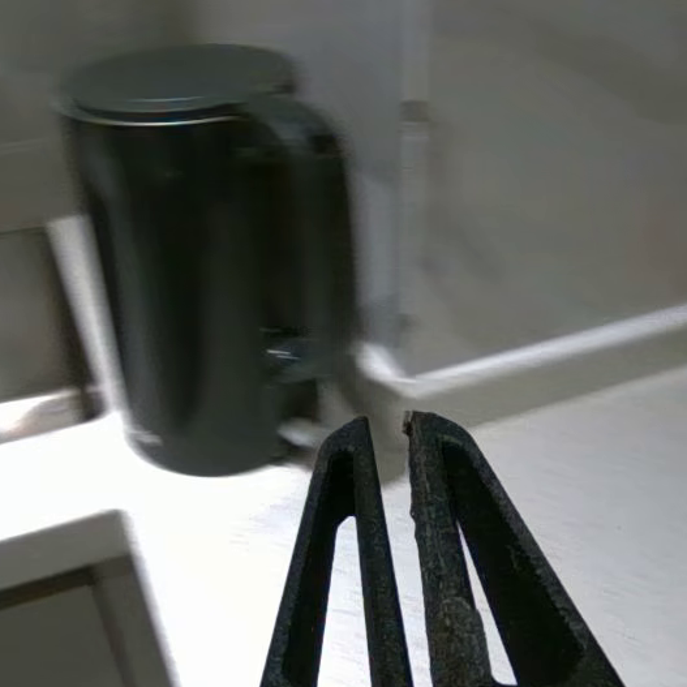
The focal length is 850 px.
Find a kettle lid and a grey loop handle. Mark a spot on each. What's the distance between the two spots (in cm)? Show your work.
Kettle lid: pixel (190, 78), depth: about 45.2 cm
Grey loop handle: pixel (300, 355), depth: about 48.4 cm
Offset across the image: about 15.6 cm
Depth offset = 48.4 - 45.2 = 3.2 cm
Distance = sqrt(offset across the image^2 + depth offset^2) = sqrt(15.6^2 + 3.2^2) = 15.9 cm
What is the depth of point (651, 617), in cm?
44.3
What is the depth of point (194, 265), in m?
0.47
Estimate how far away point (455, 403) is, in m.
0.57
